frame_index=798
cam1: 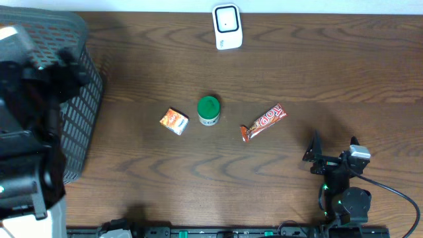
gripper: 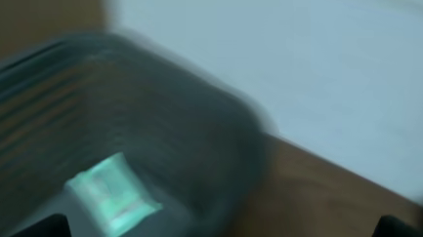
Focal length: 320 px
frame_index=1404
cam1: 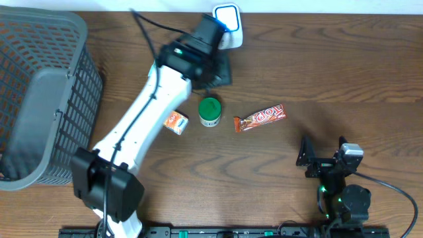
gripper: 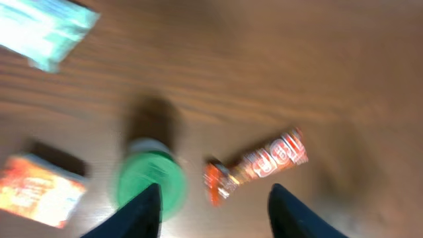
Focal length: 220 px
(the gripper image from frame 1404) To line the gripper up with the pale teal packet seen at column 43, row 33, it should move 18.2 centimetres left and 5.5 centimetres up.
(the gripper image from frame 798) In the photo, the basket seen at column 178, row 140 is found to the left of the gripper.
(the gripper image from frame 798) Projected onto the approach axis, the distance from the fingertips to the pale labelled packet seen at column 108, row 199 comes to 32.1 centimetres.
